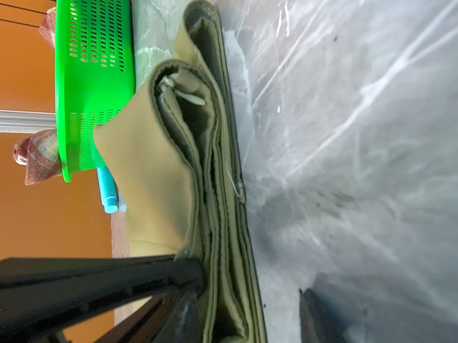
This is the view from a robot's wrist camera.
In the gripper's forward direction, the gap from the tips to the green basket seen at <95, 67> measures 32.1 centimetres.
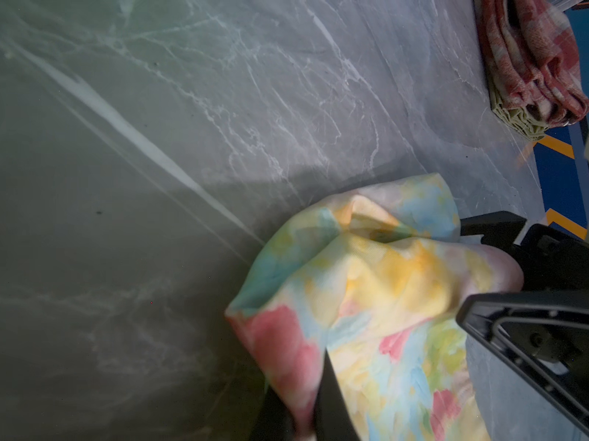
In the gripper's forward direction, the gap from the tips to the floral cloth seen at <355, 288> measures 1.3 centimetres.
